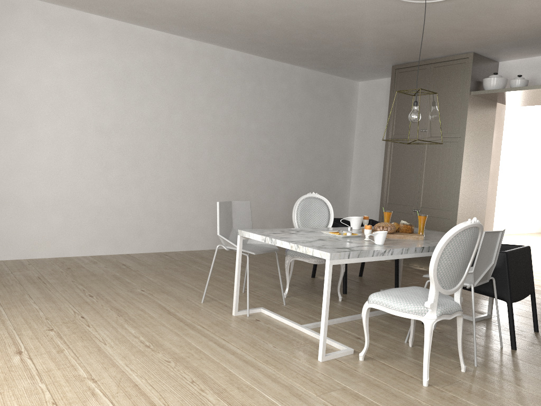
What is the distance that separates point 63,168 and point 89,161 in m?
0.25

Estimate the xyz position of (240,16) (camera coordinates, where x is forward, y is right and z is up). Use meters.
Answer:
(4.28, -0.27, 1.71)

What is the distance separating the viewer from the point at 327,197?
6685mm

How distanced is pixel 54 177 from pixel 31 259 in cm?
79

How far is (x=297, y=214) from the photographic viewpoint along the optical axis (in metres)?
4.00

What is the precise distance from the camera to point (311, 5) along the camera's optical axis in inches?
152

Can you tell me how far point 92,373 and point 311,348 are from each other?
117 centimetres

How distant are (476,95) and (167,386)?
435 cm

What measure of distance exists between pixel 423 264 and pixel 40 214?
13.4ft

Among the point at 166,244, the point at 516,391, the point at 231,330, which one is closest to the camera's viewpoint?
the point at 516,391

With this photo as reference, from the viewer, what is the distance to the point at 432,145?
5296 millimetres

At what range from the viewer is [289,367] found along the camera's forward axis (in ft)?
7.81

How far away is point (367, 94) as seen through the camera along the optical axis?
6726 mm

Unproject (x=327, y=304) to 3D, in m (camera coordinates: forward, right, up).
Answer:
(2.46, 0.30, -0.53)

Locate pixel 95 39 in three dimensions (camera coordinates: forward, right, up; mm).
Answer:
(4577, -1706, 1592)

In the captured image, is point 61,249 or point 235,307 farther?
point 61,249

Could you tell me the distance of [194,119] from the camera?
530 cm

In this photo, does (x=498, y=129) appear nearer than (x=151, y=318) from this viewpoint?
No

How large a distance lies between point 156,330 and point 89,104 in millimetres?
2736

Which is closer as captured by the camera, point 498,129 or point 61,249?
point 61,249

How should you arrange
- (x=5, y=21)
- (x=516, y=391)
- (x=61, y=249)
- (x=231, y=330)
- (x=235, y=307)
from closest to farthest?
(x=516, y=391), (x=231, y=330), (x=235, y=307), (x=5, y=21), (x=61, y=249)

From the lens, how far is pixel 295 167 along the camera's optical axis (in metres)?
6.27

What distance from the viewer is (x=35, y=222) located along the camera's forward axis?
4409 millimetres
